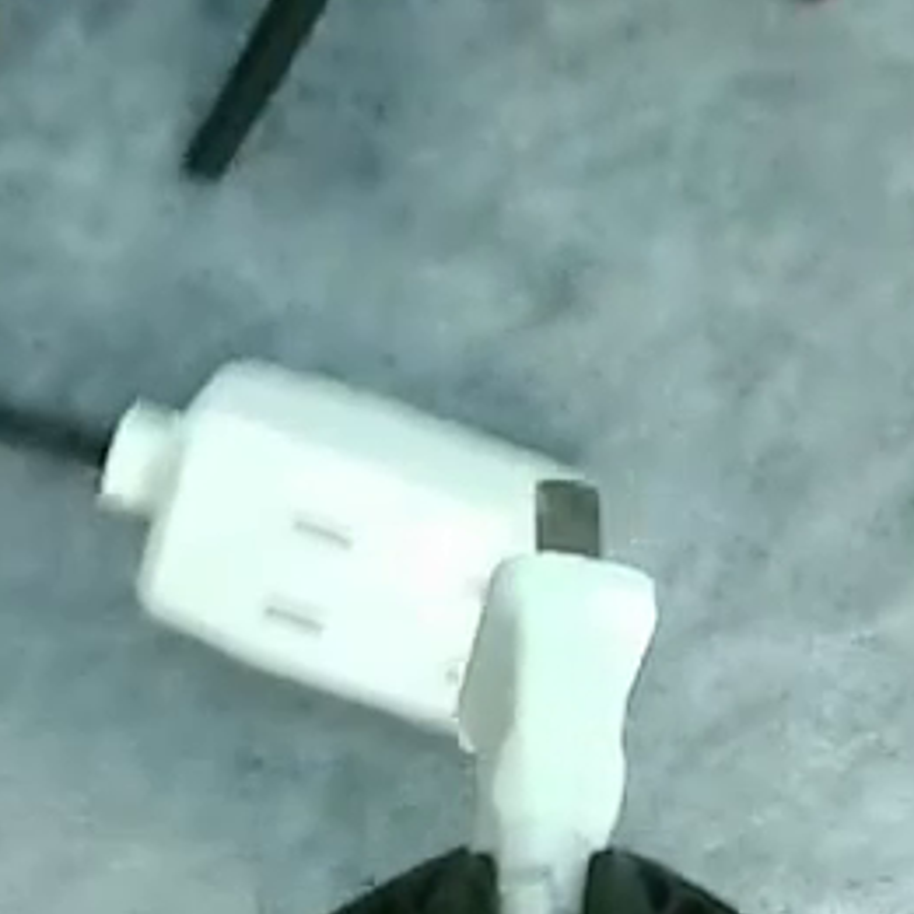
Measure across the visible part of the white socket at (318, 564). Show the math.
Actual size ≈ 3.5 cm
Opposite edges: (279, 673), (380, 397)
Size in pixels = √((380 - 279)² + (673 - 397)²) = 294 px
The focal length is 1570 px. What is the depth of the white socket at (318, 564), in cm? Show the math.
Distance = focal length · actual size / size in pixels = 1570 · 3.5 / 294 = 18.7 cm
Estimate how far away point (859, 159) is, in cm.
17.3
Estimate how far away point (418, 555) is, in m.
0.178
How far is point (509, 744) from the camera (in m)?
0.132
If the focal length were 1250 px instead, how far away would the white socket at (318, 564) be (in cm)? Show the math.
Distance = focal length · actual size / size in pixels = 1250 · 3.5 / 294 = 14.9 cm
